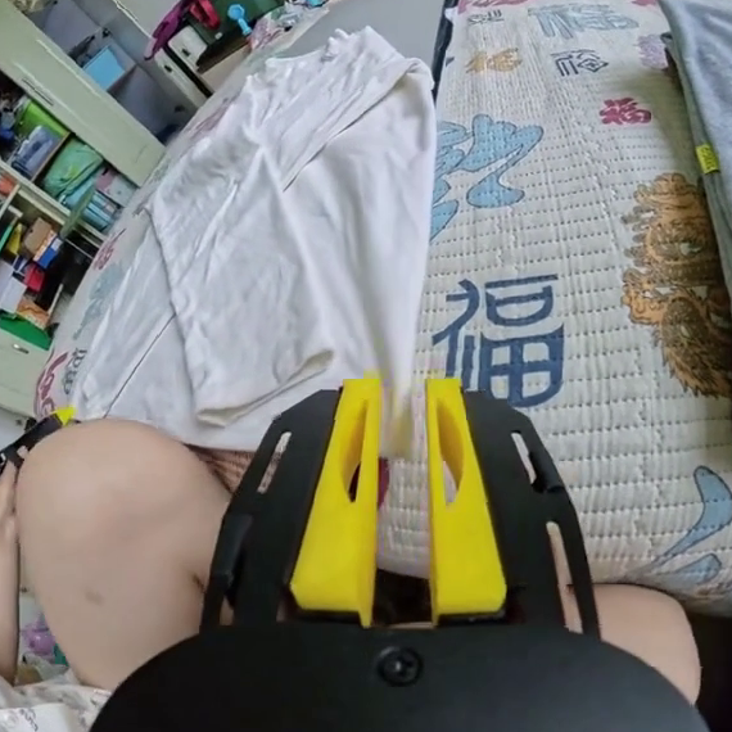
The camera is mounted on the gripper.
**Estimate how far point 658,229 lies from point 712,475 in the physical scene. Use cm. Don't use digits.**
Twenty-one centimetres

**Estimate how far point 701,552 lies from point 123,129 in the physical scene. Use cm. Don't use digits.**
Four hundred twenty-seven centimetres

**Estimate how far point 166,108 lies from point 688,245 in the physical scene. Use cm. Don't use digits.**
Four hundred fifty-three centimetres

